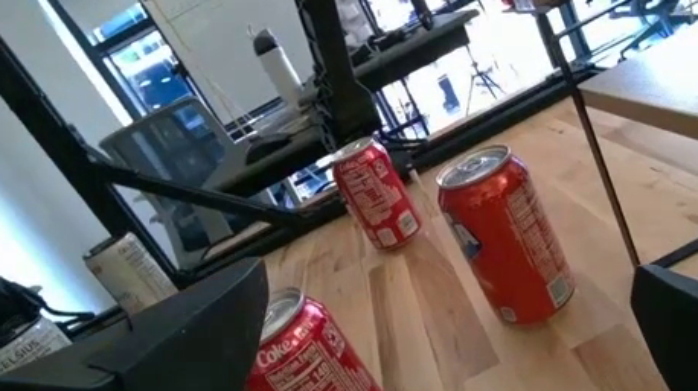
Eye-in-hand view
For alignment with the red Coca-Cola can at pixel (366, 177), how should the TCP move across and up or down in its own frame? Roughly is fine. left by 0.06 m, down by 0.11 m
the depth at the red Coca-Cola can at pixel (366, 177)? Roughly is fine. ~0.54 m
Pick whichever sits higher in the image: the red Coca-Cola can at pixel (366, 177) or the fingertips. the red Coca-Cola can at pixel (366, 177)
